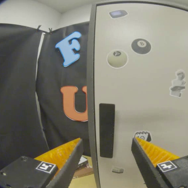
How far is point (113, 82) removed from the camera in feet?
0.754

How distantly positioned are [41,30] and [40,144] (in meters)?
1.409

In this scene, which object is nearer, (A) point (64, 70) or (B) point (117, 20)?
(B) point (117, 20)

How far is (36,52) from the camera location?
903 mm

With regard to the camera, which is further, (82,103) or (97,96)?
(82,103)

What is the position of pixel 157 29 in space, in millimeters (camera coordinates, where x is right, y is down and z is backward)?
(149, -189, -177)

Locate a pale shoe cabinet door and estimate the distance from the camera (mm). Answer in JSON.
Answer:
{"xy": [160, 109], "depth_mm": 192}

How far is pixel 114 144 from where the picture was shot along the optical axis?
0.772ft

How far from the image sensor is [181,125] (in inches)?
6.65

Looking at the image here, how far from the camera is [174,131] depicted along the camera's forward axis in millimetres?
176

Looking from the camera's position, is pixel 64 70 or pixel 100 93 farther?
pixel 64 70

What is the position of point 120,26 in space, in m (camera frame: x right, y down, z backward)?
(0.061, -0.200, -0.213)

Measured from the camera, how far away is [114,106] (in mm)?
230

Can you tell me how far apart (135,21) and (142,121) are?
0.291 m

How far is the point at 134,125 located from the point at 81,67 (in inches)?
28.73

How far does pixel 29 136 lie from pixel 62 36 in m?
1.156

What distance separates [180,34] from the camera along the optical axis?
0.152 m

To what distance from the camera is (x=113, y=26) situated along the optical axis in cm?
22.0

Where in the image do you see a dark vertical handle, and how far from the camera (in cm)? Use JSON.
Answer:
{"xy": [106, 130], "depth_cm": 23.8}
